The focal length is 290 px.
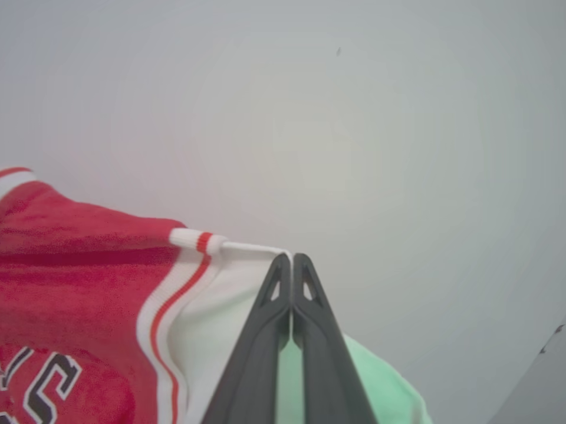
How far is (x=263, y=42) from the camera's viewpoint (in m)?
0.253

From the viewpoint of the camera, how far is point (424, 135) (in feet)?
0.870

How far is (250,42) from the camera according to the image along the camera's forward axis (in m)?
0.253

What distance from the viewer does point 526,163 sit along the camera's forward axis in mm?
263

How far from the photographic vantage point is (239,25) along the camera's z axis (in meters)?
0.253

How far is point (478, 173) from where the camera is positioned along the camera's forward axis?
26.6 centimetres

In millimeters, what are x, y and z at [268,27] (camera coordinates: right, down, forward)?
(-12, -154, 254)

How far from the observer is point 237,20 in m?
0.253

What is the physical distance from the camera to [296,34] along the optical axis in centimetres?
25.3

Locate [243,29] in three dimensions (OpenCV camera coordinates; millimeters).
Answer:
(-33, -152, 253)

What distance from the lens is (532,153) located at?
0.859ft
